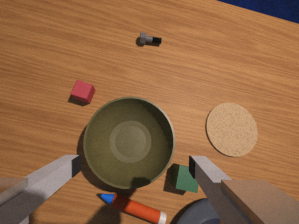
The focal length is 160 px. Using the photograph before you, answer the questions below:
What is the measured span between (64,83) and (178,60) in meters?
0.215

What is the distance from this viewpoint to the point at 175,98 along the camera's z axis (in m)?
0.296

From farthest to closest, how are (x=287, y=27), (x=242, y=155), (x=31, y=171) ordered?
(x=287, y=27)
(x=242, y=155)
(x=31, y=171)

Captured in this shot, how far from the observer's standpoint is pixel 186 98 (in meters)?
0.298

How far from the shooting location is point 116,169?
0.241 metres

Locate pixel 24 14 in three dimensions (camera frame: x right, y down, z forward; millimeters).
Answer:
(-233, -181, 296)

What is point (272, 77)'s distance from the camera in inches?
13.12

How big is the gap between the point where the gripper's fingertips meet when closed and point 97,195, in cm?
14.7

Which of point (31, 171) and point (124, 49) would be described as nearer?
point (31, 171)

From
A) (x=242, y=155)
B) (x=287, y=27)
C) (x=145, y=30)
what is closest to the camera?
(x=242, y=155)

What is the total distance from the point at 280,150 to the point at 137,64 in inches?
12.35

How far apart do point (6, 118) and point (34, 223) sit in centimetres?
16.2

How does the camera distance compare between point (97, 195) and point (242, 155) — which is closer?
point (97, 195)

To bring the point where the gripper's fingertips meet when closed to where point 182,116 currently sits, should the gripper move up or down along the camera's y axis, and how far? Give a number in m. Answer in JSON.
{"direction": "up", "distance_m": 0.036}

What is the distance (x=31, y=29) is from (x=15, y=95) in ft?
0.420

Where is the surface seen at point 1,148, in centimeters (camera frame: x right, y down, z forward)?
(-22.5, 5.5, 24.2)

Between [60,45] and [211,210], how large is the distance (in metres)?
0.381

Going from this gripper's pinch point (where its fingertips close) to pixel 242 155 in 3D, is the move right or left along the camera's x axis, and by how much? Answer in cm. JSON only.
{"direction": "right", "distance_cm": 17.7}

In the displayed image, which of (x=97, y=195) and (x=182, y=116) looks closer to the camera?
(x=97, y=195)

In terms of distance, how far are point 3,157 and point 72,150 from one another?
99 millimetres

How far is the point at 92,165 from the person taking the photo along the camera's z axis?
21.4 cm

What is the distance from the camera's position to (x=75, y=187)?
0.242 m

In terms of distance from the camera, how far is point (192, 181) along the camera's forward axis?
23.4cm

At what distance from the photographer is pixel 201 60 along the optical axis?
0.322 meters

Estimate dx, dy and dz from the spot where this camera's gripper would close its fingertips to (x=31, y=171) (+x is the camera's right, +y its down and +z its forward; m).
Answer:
(-0.165, 0.044, 0.099)

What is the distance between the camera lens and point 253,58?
0.338 meters

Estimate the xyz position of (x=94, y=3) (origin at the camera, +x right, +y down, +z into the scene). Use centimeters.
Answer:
(-11.1, -21.9, 32.0)
